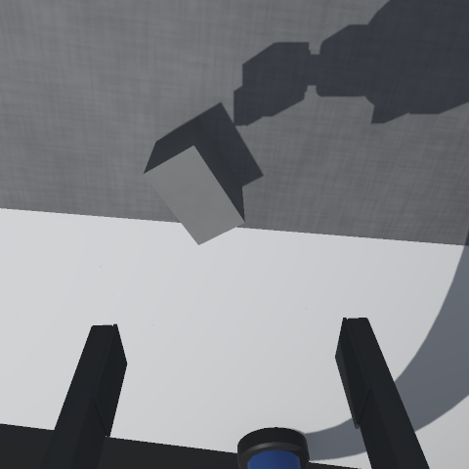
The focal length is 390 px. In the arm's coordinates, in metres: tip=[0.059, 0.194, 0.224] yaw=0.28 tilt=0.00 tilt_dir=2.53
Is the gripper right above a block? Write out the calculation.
Block: pixel (196, 182)
Going straight down, the gripper lands at: (227, 151)
Offset right in the picture ~ -0.019 m
Offset up in the picture ~ 0.002 m
Picture right, in the arm's axes = (cos(yaw), sin(yaw)) = (cos(0.28), sin(0.28)) = (0.961, 0.276)
Picture up, in the arm's axes = (-sin(yaw), cos(yaw)) = (-0.276, 0.961)
Move = offset right * picture right + offset up * picture up = -0.019 * (0.961, 0.276) + 0.002 * (-0.276, 0.961) = (-0.019, -0.003) m
Goal = tip + move = (0.059, 0.194) + (-0.019, -0.003) = (0.040, 0.191) m
Distance to move = sqrt((-0.019)**2 + (-0.003)**2) = 0.019 m
Lined up (within 0.02 m)? 0.019 < 0.02, so yes
